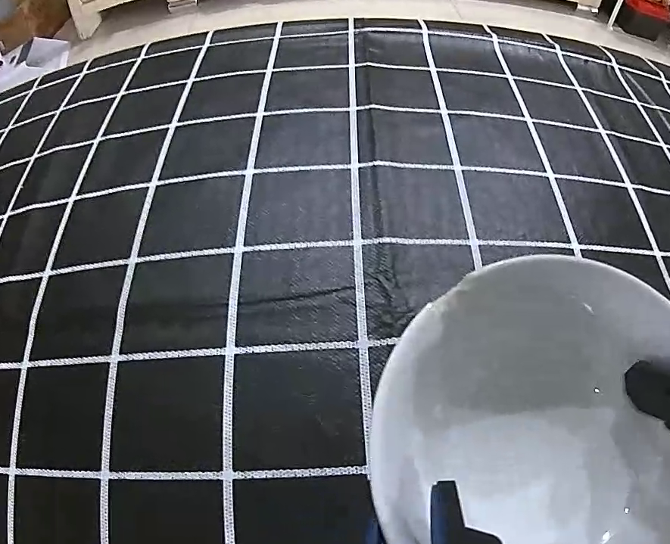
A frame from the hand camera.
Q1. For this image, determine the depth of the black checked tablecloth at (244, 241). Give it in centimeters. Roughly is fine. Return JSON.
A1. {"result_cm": 19}

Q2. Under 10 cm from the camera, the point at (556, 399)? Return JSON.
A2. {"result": false}

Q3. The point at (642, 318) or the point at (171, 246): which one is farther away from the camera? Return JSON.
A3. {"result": "point at (171, 246)"}

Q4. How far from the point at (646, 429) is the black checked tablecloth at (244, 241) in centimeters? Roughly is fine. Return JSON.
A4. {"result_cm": 17}

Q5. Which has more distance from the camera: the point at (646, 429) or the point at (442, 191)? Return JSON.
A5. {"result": "point at (442, 191)"}

